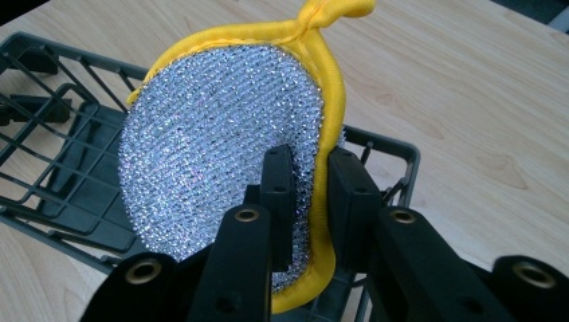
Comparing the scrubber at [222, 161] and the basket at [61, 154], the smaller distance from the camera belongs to the scrubber.
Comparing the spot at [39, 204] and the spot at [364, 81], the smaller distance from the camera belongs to the spot at [39, 204].
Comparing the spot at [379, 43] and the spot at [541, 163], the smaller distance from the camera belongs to the spot at [541, 163].
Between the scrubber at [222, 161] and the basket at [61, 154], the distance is 15.9 cm.
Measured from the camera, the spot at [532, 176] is 22.0 cm away.
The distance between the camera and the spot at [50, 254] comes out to 21.3 cm.
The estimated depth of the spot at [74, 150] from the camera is 20.6 cm.
